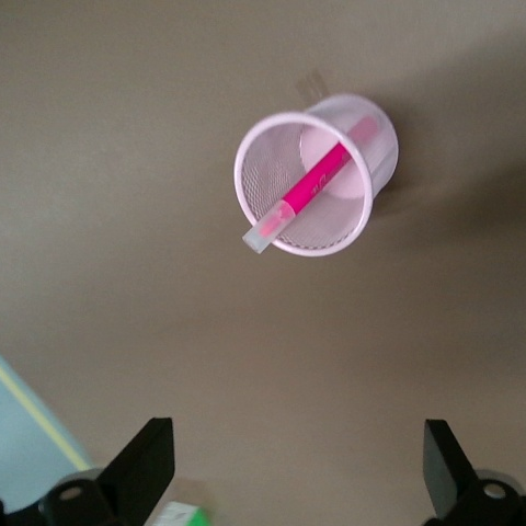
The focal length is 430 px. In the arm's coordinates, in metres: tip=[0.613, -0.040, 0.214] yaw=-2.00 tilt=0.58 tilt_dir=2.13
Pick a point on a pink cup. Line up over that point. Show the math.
Pink cup: at (381, 153)
Where the gripper would land: (405, 208)
Error right in the image ≈ -0.012 m
Error up in the image ≈ 0.056 m
Image right, in the arm's axes = (cos(yaw), sin(yaw)) = (cos(-2.00), sin(-2.00)) = (-0.416, -0.909)
Image up, in the arm's axes = (-sin(yaw), cos(yaw)) = (0.909, -0.416)
Move = error right × image right + error up × image up = -0.012 × (-0.416, -0.909) + 0.056 × (0.909, -0.416) = (0.056, -0.012) m
Target = tip + move = (0.613, -0.040) + (0.056, -0.012) = (0.669, -0.052) m
Length of the move = √(0.056² + (-0.012)²) = 0.057 m
Lined up to begin with (within 0.02 m)? 0.057 ≥ 0.02, so no
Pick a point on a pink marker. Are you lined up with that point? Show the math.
Pink marker: at (308, 192)
Where the gripper would land: (405, 208)
Error right in the image ≈ -0.053 m
Error up in the image ≈ 0.035 m
Image right, in the arm's axes = (cos(yaw), sin(yaw)) = (cos(-2.00), sin(-2.00)) = (-0.416, -0.909)
Image up, in the arm's axes = (-sin(yaw), cos(yaw)) = (0.909, -0.416)
Move = error right × image right + error up × image up = -0.053 × (-0.416, -0.909) + 0.035 × (0.909, -0.416) = (0.054, 0.034) m
Target = tip + move = (0.613, -0.040) + (0.054, 0.034) = (0.667, -0.006) m
Length of the move = √(0.054² + 0.034²) = 0.064 m
Lined up (within 0.02 m)? 0.064 ≥ 0.02, so no
